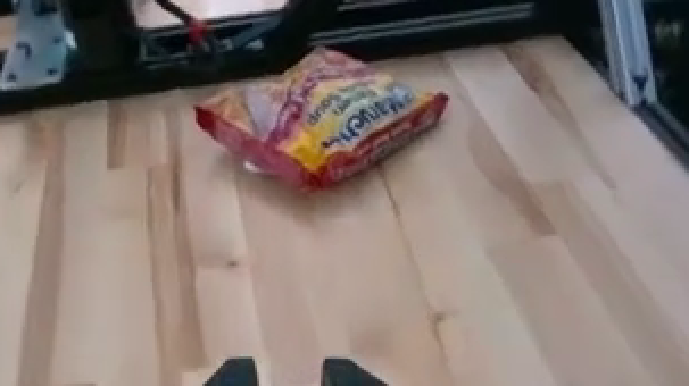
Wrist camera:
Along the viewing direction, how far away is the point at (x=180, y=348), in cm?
about 37.5 centimetres
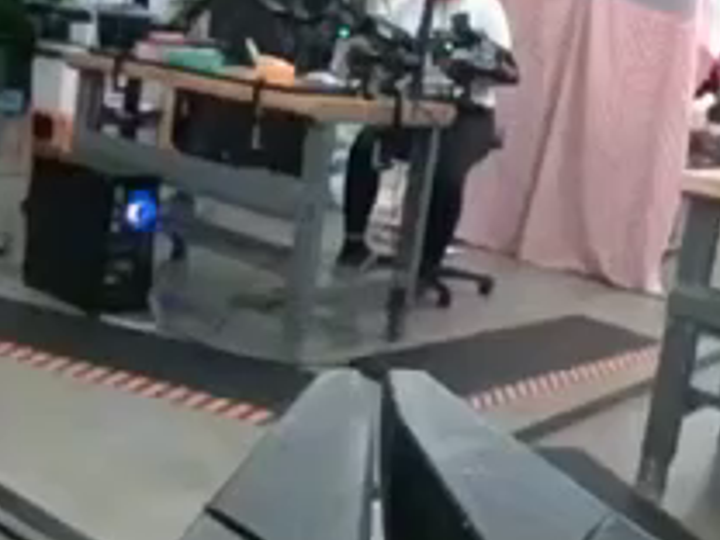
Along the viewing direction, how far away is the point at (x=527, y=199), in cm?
about 499.1 centimetres
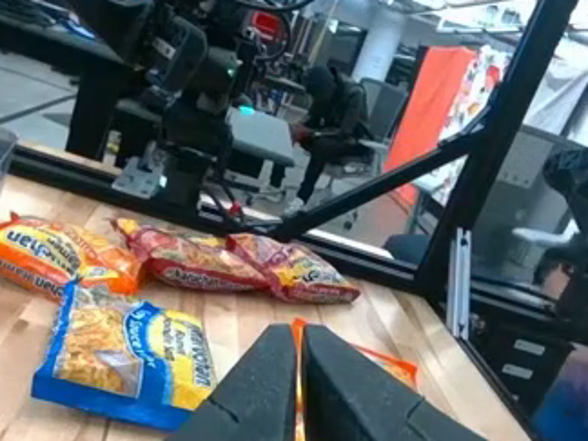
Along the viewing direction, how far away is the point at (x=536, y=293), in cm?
about 95.5 centimetres
